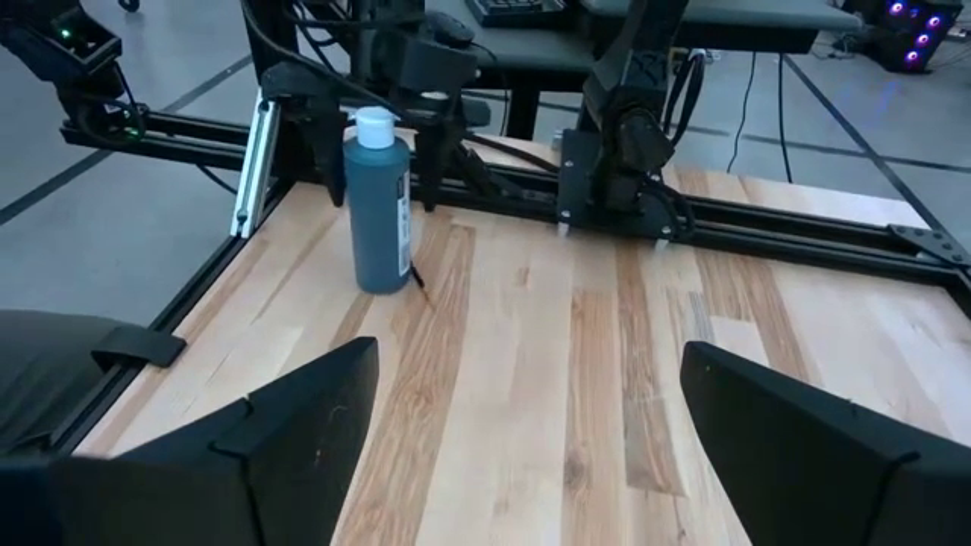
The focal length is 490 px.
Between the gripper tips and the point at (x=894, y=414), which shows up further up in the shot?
The gripper tips are further up in the shot.
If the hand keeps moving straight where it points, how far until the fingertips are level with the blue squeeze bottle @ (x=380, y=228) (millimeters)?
Estimated 298 millimeters.
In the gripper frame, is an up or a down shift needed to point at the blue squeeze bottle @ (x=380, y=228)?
Move down.
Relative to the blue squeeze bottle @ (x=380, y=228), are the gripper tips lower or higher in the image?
In the image, the gripper tips appear lower than the blue squeeze bottle @ (x=380, y=228).
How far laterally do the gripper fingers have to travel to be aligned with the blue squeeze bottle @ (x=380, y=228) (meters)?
0.098 meters left or so.
